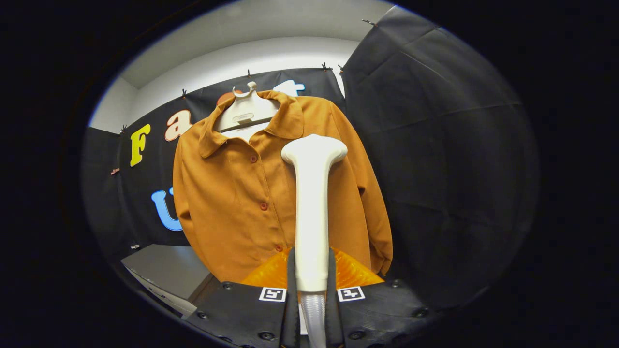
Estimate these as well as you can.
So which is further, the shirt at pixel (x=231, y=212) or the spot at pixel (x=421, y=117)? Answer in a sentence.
The spot at pixel (x=421, y=117) is the farther one.
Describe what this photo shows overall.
A gripper holds the end of a cream-coloured device in front of a brownish-orange collared garment on a white hanger. Behind it are dark cloth sheets with colourful letters on them, and pale walls show above. The view is round and distorted, with black around the edges.
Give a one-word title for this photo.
Garment
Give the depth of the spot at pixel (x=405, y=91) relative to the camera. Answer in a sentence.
The depth is 484 millimeters.
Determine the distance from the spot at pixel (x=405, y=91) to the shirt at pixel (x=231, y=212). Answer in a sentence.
It comes to 784 millimeters.
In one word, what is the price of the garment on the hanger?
Unknown
